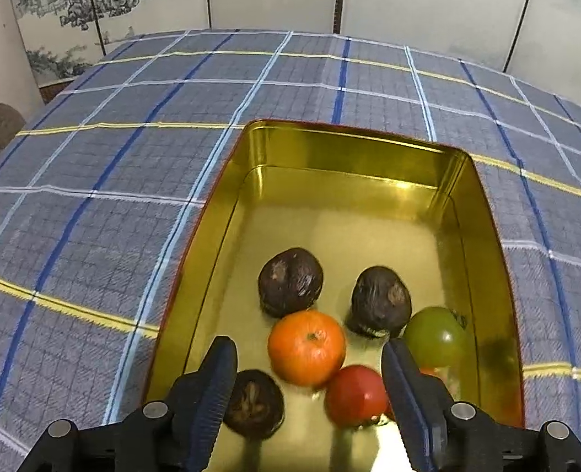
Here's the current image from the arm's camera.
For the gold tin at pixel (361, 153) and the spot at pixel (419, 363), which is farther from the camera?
The gold tin at pixel (361, 153).
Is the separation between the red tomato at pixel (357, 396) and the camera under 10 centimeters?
no
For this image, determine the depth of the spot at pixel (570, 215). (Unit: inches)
Around 10.4 inches.
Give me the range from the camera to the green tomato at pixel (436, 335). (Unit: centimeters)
Looks like 16.0 centimeters.
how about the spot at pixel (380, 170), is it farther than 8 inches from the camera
yes
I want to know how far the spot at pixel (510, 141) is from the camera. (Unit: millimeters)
It's roughly 337 millimeters from the lens.
